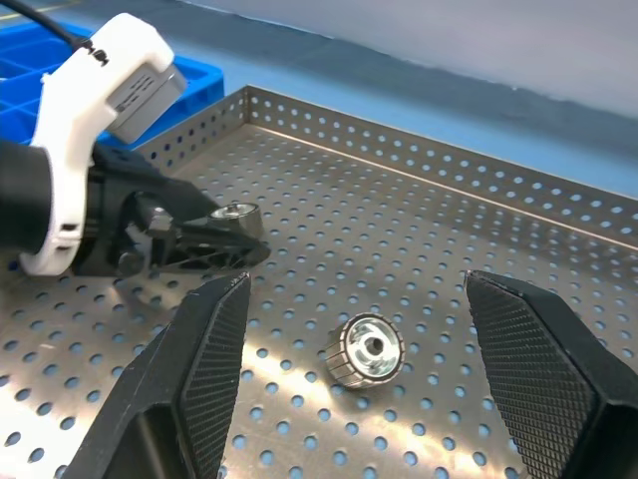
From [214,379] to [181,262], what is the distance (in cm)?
16.2

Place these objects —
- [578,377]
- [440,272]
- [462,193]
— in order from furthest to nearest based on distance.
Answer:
1. [462,193]
2. [440,272]
3. [578,377]

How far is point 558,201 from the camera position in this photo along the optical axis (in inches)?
13.56

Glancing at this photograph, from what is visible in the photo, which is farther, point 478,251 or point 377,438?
point 478,251

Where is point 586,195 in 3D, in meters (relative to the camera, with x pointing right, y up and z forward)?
(0.233, 0.036, 0.330)

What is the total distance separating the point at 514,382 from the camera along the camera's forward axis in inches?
3.16

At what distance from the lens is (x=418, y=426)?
0.694ft

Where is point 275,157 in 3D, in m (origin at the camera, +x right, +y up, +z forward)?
(-0.036, 0.080, 0.392)

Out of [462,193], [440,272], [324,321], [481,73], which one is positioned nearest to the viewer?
[324,321]

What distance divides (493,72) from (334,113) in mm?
404

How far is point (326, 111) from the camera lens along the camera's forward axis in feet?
1.28

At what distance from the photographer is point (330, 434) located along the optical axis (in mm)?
203

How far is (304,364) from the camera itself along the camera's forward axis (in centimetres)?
23.0

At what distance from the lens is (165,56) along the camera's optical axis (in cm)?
17.2

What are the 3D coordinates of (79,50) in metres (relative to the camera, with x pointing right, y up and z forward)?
(-0.105, 0.084, 0.177)

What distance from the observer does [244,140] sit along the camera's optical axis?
40.8cm

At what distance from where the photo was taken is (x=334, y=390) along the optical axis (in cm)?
22.1

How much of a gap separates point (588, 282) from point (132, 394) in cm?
35.0

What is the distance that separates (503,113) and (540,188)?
0.852ft

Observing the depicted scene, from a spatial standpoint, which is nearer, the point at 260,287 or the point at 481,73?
the point at 260,287

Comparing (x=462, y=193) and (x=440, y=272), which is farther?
(x=462, y=193)

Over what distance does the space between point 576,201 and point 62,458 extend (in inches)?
15.73

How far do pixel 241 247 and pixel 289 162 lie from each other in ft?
0.55
